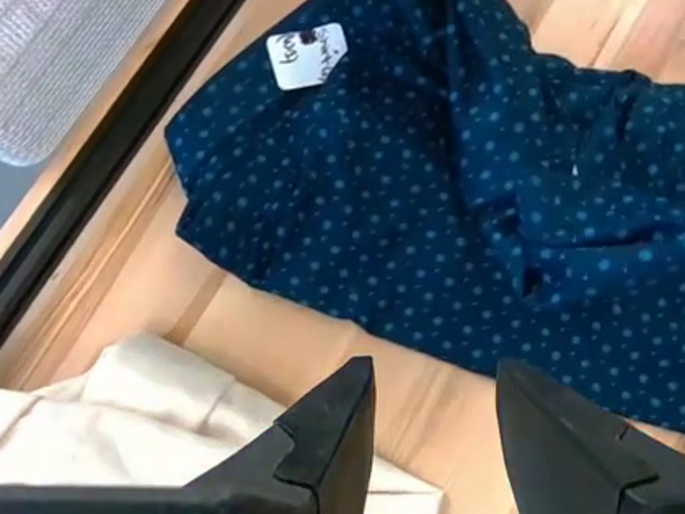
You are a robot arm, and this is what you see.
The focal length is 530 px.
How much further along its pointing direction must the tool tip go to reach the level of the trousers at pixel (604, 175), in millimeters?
239 mm.
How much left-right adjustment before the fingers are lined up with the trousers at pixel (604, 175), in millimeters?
Right by 121 mm.
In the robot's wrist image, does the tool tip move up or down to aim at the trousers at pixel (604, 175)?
Up.
